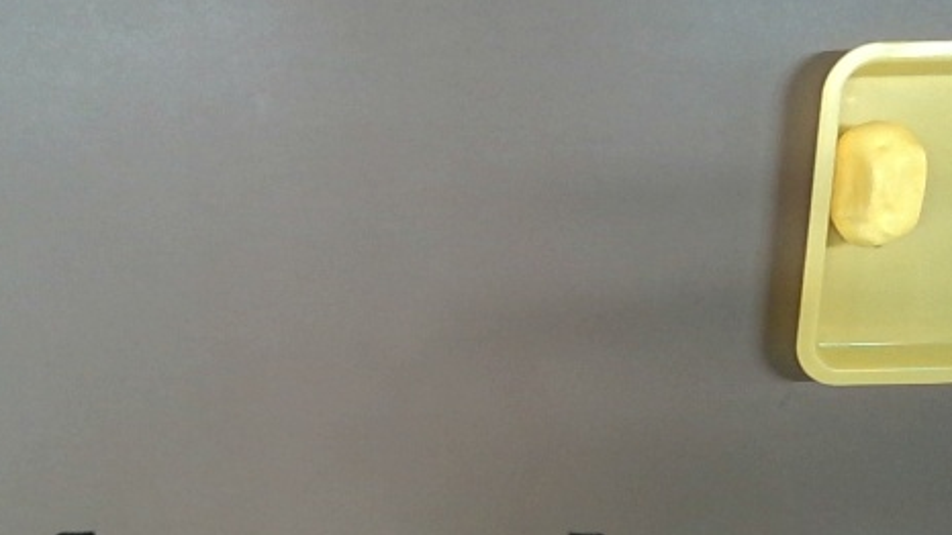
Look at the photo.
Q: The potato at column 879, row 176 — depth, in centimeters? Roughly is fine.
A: I'd estimate 58 centimeters.
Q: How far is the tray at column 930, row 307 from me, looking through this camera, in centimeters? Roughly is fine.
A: Roughly 63 centimeters from the viewpoint.
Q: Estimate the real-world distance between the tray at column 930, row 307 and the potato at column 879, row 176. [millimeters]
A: My estimate is 133 millimeters.
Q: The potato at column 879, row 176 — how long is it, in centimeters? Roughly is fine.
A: Approximately 9 centimeters.
